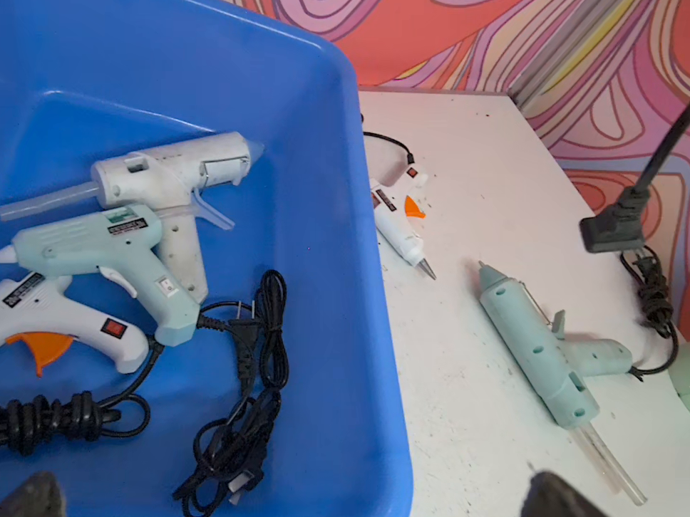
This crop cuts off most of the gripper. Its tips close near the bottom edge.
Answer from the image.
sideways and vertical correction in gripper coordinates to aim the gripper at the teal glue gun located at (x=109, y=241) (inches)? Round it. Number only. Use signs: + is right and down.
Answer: -5, 3
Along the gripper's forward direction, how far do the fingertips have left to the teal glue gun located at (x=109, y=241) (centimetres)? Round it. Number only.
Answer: 24
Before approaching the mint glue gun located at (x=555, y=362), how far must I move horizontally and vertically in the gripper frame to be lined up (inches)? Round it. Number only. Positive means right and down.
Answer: 10, 9
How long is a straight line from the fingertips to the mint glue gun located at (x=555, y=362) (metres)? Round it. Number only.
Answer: 0.44
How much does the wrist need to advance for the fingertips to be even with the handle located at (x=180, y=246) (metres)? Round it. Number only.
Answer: 0.28
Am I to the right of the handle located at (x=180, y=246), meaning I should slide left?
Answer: yep
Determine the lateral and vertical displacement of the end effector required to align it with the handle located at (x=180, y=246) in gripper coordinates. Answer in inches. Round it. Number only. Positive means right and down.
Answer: -4, 4
